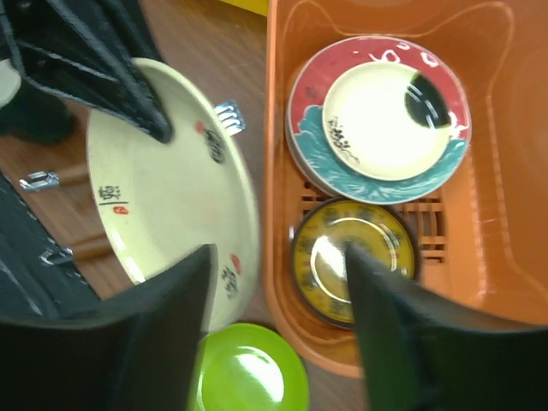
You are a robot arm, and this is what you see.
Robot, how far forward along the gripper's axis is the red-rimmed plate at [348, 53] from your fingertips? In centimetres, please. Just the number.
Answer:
32.9
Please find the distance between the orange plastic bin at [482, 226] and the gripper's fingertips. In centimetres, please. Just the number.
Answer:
35.1
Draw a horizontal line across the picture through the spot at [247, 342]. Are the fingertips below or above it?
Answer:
above
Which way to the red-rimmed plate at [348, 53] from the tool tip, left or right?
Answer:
right
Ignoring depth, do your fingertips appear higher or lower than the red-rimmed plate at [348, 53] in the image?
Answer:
lower
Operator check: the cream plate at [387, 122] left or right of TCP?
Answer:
right
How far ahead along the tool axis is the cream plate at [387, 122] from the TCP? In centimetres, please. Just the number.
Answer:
25.8
